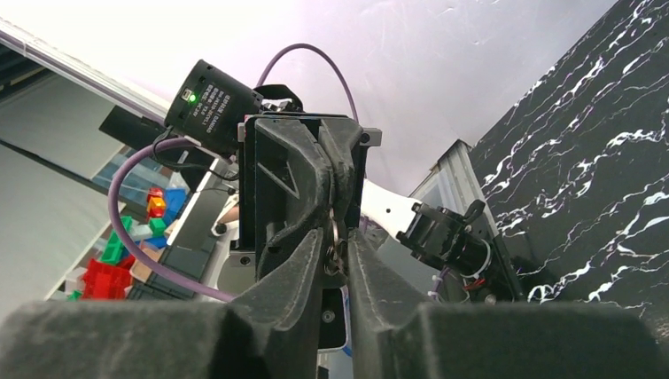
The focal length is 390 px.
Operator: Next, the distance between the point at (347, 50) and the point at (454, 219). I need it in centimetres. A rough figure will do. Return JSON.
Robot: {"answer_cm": 40}
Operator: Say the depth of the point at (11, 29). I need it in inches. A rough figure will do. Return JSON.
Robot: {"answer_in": 27}
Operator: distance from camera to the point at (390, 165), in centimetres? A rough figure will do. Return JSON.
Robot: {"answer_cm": 88}
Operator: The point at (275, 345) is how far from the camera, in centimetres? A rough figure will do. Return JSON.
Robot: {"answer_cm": 5}
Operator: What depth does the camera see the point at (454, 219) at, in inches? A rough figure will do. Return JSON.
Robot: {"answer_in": 21}
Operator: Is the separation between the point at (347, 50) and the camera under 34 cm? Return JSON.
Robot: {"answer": false}
